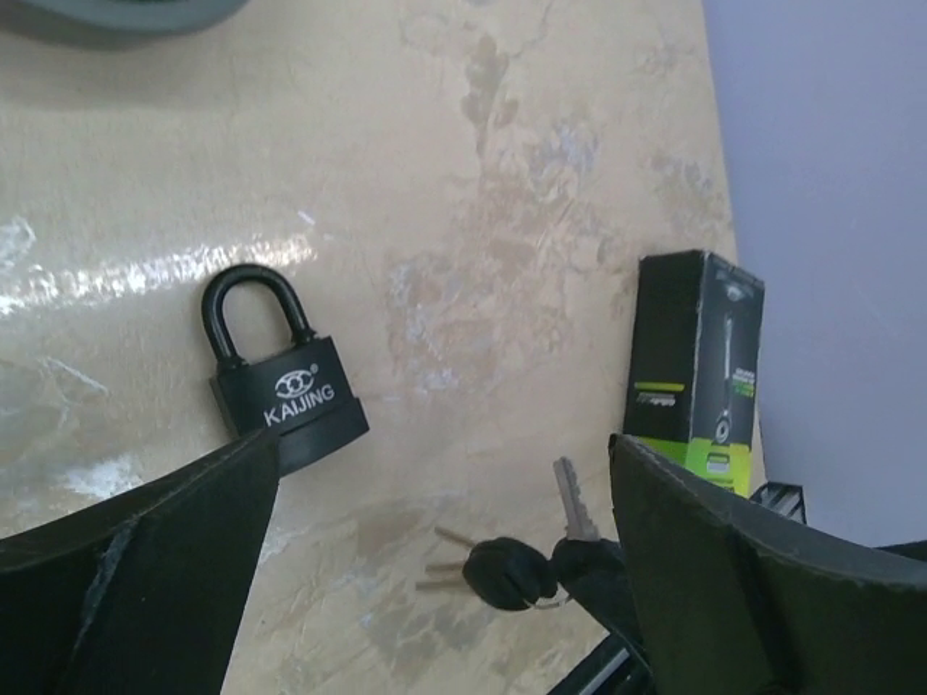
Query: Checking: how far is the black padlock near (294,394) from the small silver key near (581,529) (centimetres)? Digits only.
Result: 12.8
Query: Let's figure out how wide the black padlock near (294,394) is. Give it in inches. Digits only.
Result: 2.1
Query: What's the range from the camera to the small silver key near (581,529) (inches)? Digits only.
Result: 7.2
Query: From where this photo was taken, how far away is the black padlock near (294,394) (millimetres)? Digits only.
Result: 235
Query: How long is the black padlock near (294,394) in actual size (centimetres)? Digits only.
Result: 8.8
